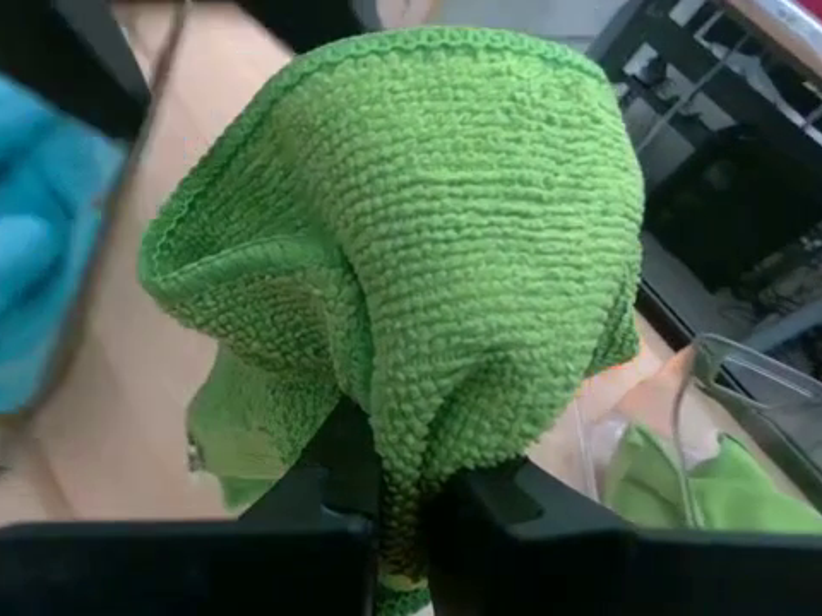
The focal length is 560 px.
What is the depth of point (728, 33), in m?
2.261
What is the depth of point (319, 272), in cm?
8.7
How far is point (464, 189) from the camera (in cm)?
7.9
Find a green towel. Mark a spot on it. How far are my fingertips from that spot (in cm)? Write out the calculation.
Where the fingertips would meet: pixel (405, 405), depth ≈ 10.9 cm
Green towel: pixel (391, 242), depth ≈ 7.9 cm
Ahead = object depth - fingertip depth = 7.9 - 10.9 = -3.0 cm
Right of the fingertips ≈ -0.5 cm
Down from the fingertips ≈ -2.8 cm
Total distance = √(ahead² + right² + down²) = √((-3.0)² + (-0.5)² + (-2.8)²) = 4.1 cm
